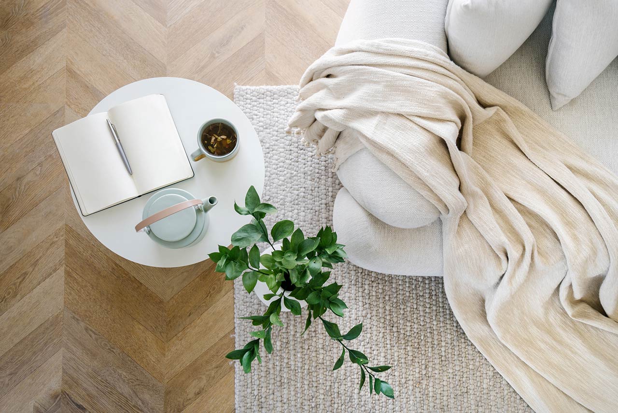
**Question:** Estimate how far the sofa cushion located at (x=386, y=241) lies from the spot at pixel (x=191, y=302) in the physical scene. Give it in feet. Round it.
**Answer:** 2 ft.

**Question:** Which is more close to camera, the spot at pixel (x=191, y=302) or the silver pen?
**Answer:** The silver pen.

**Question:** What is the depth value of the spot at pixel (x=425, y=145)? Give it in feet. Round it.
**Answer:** 4 ft.

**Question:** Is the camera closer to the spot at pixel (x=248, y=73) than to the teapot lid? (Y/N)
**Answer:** N.

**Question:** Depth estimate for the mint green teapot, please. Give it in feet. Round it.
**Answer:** 4 ft.

